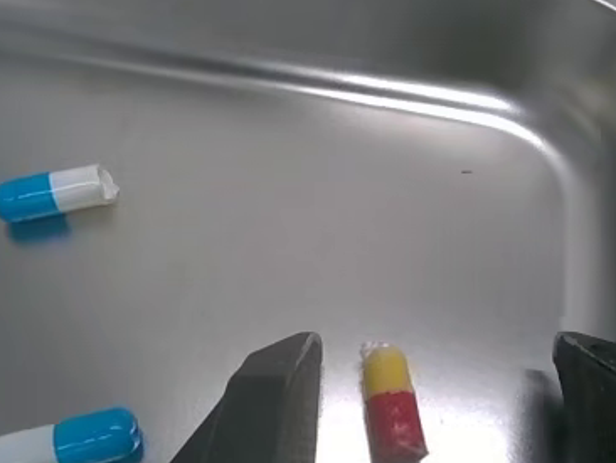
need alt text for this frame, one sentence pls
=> Wrist camera view of three two-tone capsules on a grey metallic surface, with dark gripper fingers at the bottom edge.
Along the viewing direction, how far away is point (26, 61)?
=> around 15.1 centimeters
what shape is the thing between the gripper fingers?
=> a short cylinder, like a pill
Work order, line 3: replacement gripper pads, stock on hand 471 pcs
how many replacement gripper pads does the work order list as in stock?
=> It lists 471 pcs in stock.
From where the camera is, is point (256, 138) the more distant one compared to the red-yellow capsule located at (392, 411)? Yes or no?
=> yes
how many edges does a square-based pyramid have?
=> 8 edges
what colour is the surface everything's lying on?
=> silvery grey
